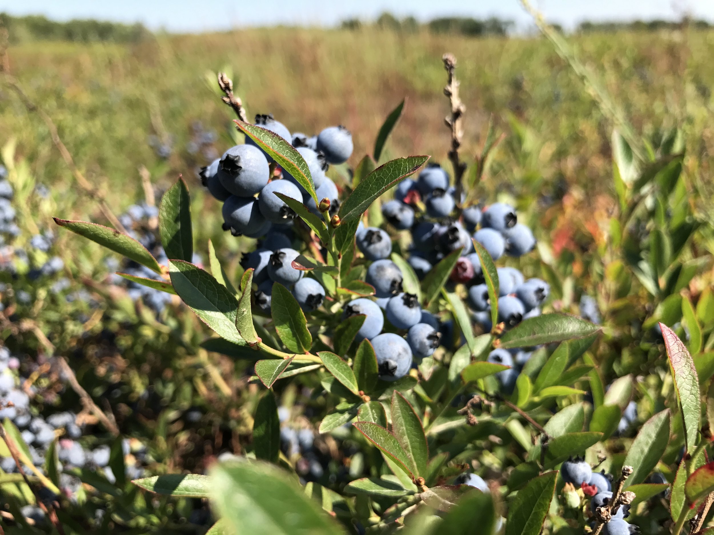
Q1. What distance separates the thin branch at column 455, row 123 from the camera? Measure in cm. Roughly is fine. Answer in a sentence.
A1. The thin branch at column 455, row 123 has a depth from the camera of 13 cm.

